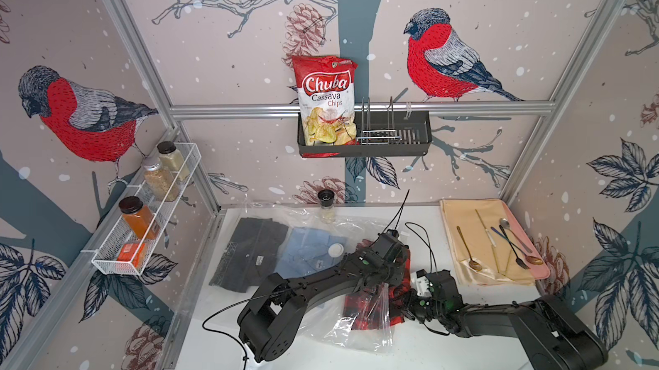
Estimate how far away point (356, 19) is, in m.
0.809
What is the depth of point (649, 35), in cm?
66.8
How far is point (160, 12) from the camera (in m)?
0.775
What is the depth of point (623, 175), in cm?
74.1
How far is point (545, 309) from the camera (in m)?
0.536
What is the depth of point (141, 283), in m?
0.848
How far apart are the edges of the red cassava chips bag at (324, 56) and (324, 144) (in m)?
0.233
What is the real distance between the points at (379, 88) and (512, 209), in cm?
71.7
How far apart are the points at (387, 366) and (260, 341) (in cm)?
46.0
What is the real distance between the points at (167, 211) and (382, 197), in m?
0.783
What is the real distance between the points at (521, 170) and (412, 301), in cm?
69.9
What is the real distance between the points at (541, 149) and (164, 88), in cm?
123.5
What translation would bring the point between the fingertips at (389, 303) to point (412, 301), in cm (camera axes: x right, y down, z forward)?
5.2, -2.6, -8.9
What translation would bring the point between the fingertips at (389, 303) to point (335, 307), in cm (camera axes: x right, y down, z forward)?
-16.6, 1.8, 2.7
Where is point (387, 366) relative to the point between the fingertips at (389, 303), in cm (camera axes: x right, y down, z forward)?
-1.9, 15.4, -8.8
